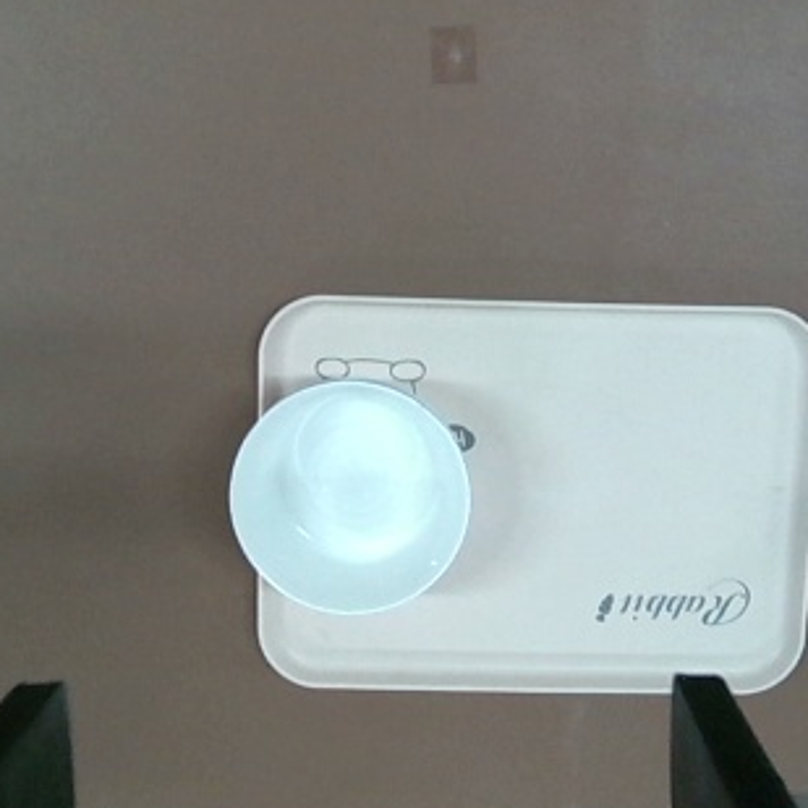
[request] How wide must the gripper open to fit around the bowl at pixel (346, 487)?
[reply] Approx. 0.119 m.
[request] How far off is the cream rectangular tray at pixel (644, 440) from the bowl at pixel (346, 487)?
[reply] Approx. 0.165 m.
